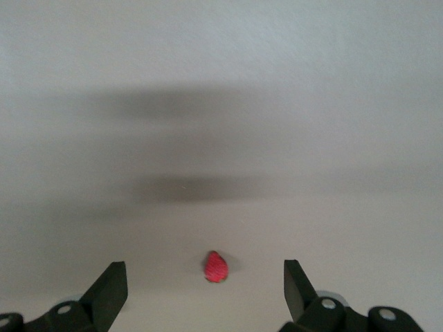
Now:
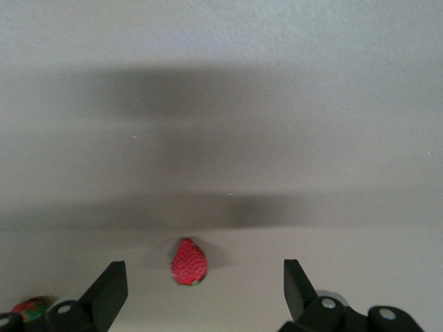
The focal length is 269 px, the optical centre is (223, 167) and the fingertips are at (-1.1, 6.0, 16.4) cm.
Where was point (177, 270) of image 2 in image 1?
[208, 272]
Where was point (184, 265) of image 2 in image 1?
[213, 269]
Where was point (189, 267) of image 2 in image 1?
[216, 270]
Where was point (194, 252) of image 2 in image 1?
[219, 260]
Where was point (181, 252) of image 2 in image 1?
[210, 260]
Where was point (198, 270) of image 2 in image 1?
[222, 272]
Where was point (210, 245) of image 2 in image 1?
[230, 256]
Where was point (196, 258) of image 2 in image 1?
[221, 264]
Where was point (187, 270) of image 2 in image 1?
[215, 272]
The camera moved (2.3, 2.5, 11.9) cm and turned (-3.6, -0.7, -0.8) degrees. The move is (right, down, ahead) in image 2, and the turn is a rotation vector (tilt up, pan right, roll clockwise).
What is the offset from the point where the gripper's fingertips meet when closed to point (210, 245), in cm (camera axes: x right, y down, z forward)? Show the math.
Match in image 1: (230, 256)
Lens distortion: small
Without the rotation = (230, 256) rotated by (3.6, 0.7, 0.8) degrees = (232, 238)
Shift in x = 232 - 210 = 22 px
Pixels from centre = 232 - 223 = 9 px
Depth = (focal length × move right - pixels from centre × move ahead) / shift = (269 × 2.3 - 9 × 11.9) / 22 = (618.7 - 107.1) / 22 = 511.6 / 22 = 23.3 cm
Right of the camera = (x - centre x) × depth / focal length = (210 - 223) × 23.3 / 269 = -1.1 cm
Down from the camera = (y - centre y) × depth / focal length = (245 - 167) × 23.3 / 269 = 6.8 cm
From the fingertips = (right, down, depth) - fingertips = (-1.1, 6.8, 23.3) - (-1.1, 6.0, 16.4) = (0.0, 0.8, 6.9) cm
Between the fingers? no
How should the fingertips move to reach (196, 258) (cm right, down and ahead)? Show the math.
Match in image 1: (221, 264)
Lens distortion: small
Without the rotation = (221, 264) rotated by (3.6, 0.7, 0.8) degrees = (223, 245)
Shift in x = 223 - 196 = 27 px
Pixels from centre = 223 - 223 = 0 px
Depth = (focal length × move right - pixels from centre × move ahead) / shift = (269 × 2.3 - 0 × 11.9) / 27 = (618.7 - 0) / 27 = 618.7 / 27 = 22.9 cm
Right of the camera = (x - centre x) × depth / focal length = (196 - 223) × 22.9 / 269 = -2.3 cm
Down from the camera = (y - centre y) × depth / focal length = (258 - 167) × 22.9 / 269 = 7.7 cm
From the fingertips = (right, down, depth) - fingertips = (-2.3, 7.7, 22.9) - (-1.1, 6.0, 16.4) = (-1.2, 1.7, 6.5) cm
Between the fingers? no
